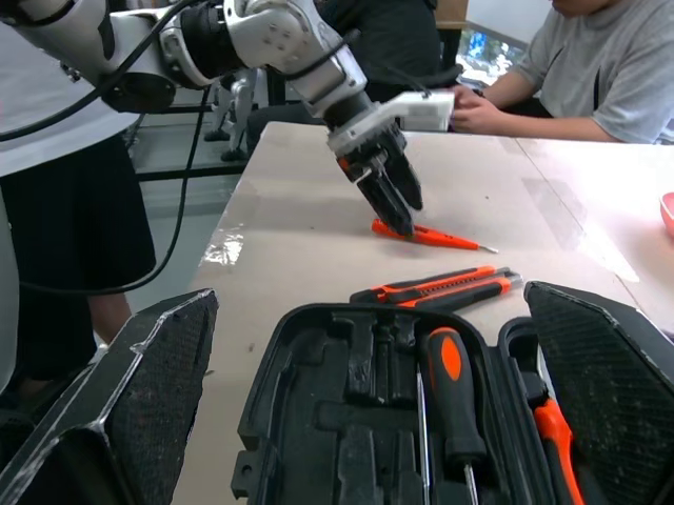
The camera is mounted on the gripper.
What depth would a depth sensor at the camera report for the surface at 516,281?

roughly 34.7 centimetres

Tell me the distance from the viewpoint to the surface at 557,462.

roughly 20.6 centimetres

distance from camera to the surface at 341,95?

roughly 35.6 centimetres

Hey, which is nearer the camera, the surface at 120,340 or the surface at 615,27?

the surface at 120,340

